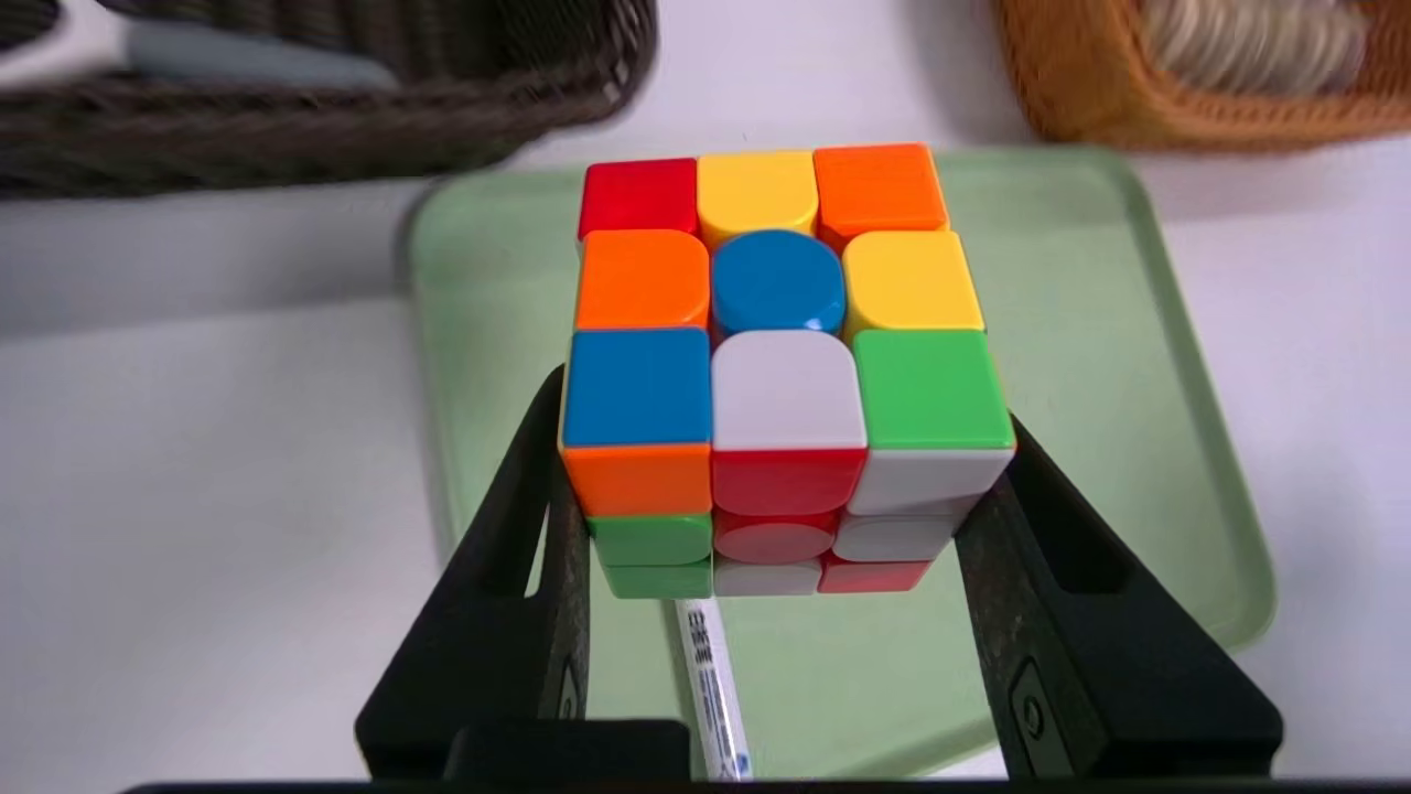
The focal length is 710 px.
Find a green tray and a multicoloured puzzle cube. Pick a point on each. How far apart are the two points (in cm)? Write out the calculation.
Green tray: at (864, 707), depth ≈ 29.0 cm
Multicoloured puzzle cube: at (786, 433), depth ≈ 9.3 cm
Gap in the image plane ≈ 13.3 cm
Depth gap = 29.0 − 9.3 = 19.7 cm
Straight-line distance = √(gap in the image plane² + depth gap²) = √(13.3² + 19.7²) = 23.8 cm
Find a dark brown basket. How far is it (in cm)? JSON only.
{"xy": [472, 95], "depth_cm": 19.3}
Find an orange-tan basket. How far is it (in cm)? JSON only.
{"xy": [1099, 97], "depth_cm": 33.6}
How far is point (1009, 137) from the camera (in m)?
0.387
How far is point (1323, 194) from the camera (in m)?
0.461
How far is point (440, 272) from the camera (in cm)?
27.7
